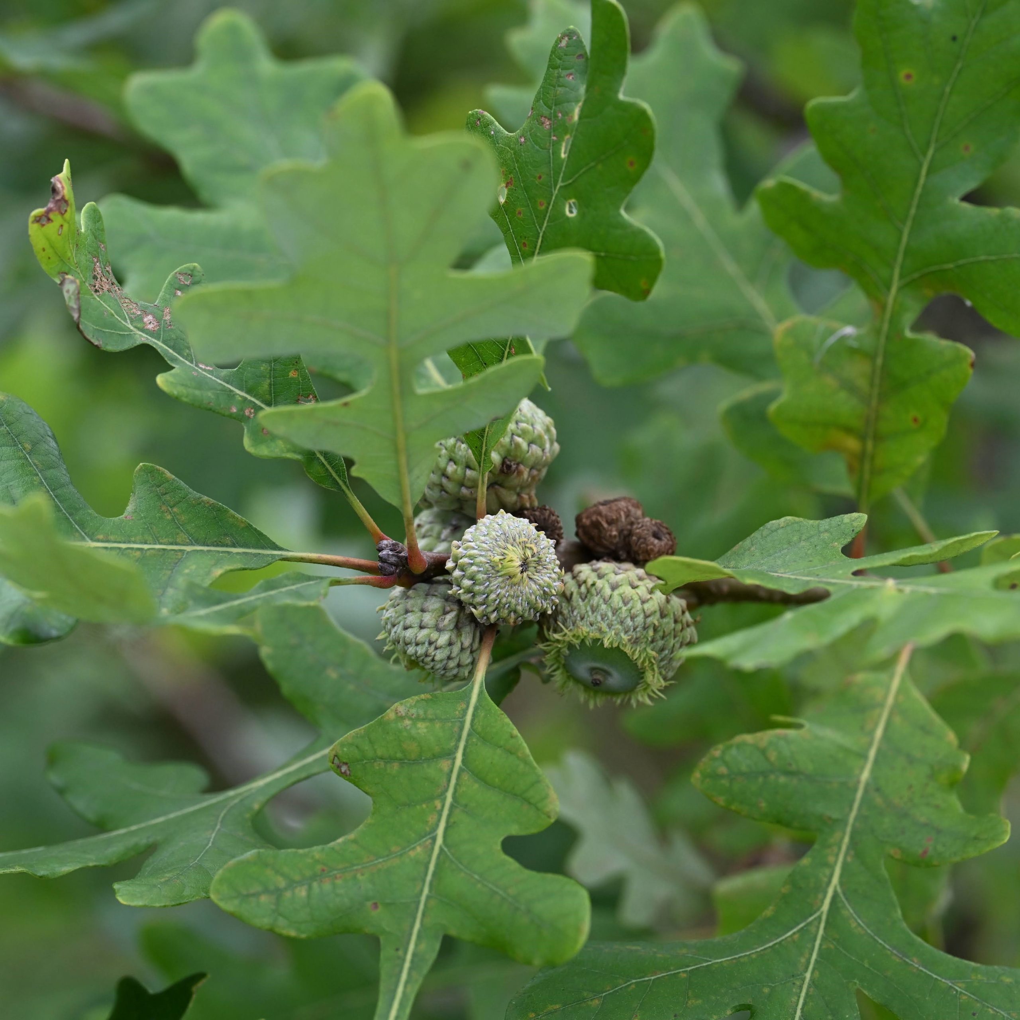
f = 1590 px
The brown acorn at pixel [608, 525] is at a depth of 275 mm.
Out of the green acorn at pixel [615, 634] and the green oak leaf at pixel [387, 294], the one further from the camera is the green acorn.
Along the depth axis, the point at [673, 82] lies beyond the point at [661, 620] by 112 mm.
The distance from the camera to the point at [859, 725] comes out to 290 mm.
